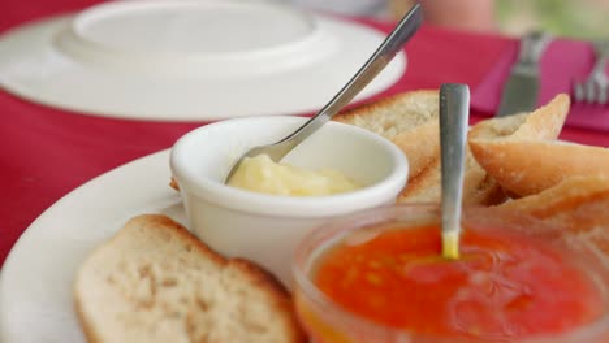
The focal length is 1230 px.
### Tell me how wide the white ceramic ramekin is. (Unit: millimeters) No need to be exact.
Approx. 80 mm

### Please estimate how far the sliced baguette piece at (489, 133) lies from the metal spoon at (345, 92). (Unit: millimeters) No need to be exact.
Approx. 74 mm

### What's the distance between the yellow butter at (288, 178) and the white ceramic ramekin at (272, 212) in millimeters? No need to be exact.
Approx. 23 mm

